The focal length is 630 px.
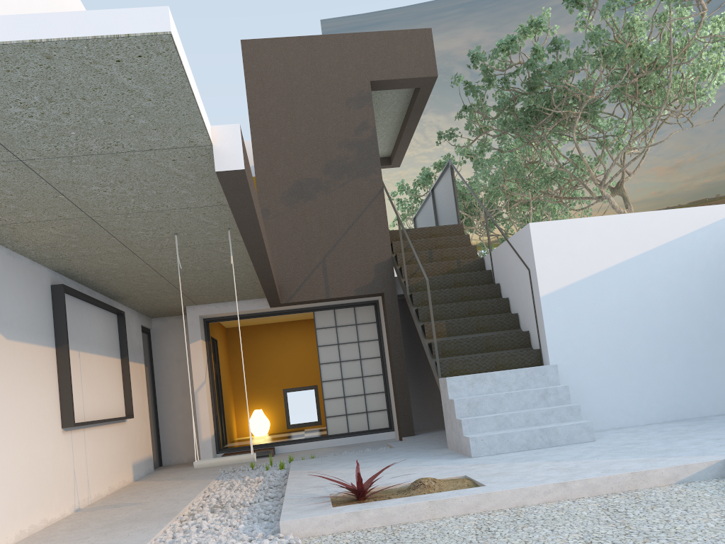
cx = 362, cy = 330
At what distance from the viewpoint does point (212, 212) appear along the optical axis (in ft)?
14.9

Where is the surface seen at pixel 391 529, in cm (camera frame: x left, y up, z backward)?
(-17, -117, -370)

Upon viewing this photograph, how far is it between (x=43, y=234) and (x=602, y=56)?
6534 mm

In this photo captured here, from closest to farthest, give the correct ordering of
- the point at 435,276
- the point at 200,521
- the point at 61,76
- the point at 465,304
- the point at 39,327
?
1. the point at 61,76
2. the point at 200,521
3. the point at 39,327
4. the point at 465,304
5. the point at 435,276

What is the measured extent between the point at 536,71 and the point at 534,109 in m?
0.62

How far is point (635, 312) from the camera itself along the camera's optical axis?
663cm

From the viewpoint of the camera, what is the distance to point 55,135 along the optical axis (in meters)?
3.03

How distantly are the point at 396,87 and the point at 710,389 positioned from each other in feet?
19.2

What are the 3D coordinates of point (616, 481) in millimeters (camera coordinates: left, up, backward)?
(-1613, -954, -3971)

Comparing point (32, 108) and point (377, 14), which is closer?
point (32, 108)

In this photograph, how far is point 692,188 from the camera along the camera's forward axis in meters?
18.7

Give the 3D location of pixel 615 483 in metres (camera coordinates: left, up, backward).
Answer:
(-1.61, -0.97, -3.97)

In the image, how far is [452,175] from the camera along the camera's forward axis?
9.30 metres

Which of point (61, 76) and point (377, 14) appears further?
point (377, 14)

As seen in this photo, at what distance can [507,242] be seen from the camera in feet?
24.1

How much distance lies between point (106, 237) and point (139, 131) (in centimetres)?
199

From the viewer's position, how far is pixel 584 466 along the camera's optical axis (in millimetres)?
4407

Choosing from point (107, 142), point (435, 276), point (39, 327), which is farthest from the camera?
point (435, 276)

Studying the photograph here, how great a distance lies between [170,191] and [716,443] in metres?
4.35

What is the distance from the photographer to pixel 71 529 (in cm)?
471

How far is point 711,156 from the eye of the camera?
18.5 m

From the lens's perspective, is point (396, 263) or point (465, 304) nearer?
point (465, 304)

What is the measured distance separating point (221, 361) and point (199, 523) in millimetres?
6252
